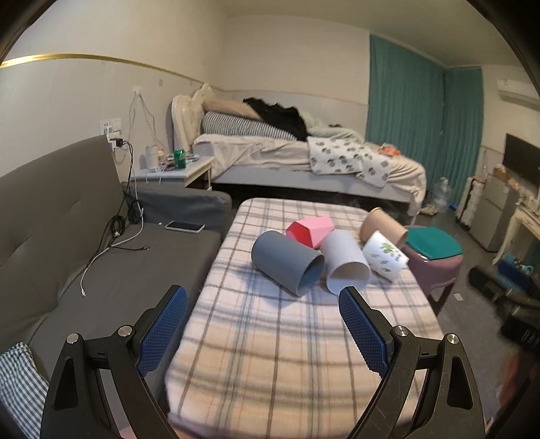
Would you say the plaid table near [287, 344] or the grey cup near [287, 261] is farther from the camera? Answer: the grey cup
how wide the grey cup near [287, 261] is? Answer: 6.9 cm
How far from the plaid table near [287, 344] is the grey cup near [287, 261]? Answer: 11.3 cm
